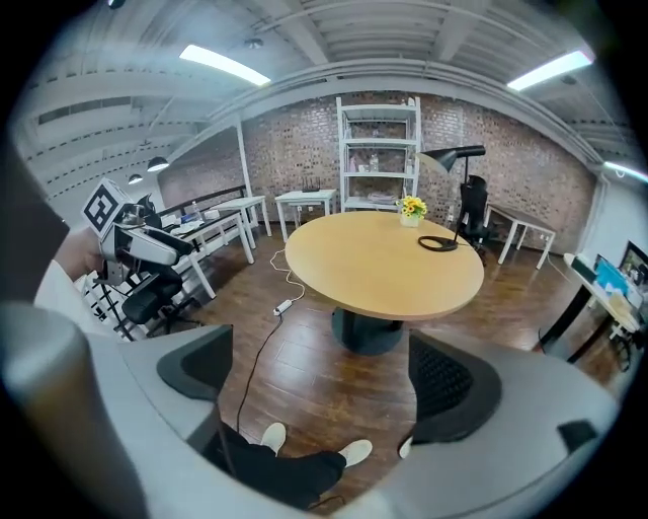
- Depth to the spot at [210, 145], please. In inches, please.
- That's 112.6 inches.
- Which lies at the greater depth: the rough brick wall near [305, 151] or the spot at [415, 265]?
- I think the rough brick wall near [305, 151].
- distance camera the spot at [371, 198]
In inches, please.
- 79.6 inches or so.
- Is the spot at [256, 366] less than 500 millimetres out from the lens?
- nope
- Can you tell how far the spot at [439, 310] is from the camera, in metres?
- 0.350 metres, roughly.
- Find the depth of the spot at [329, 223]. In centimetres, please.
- About 101.8 centimetres from the camera.
